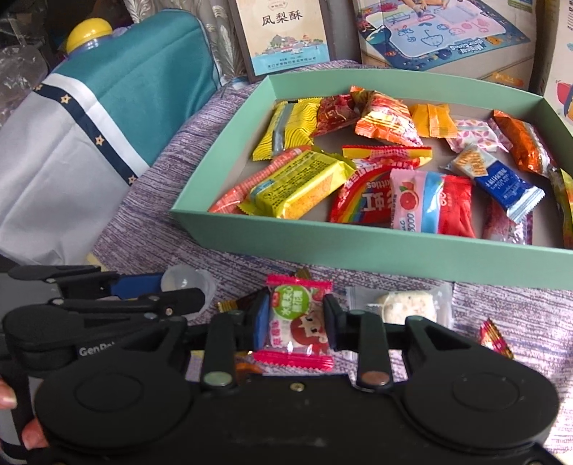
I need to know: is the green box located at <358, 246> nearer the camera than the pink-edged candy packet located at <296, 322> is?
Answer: No
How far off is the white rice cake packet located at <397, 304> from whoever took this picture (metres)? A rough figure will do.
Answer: 0.16 m
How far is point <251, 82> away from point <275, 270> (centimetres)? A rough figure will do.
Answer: 39 cm
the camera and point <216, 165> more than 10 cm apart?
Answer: Yes
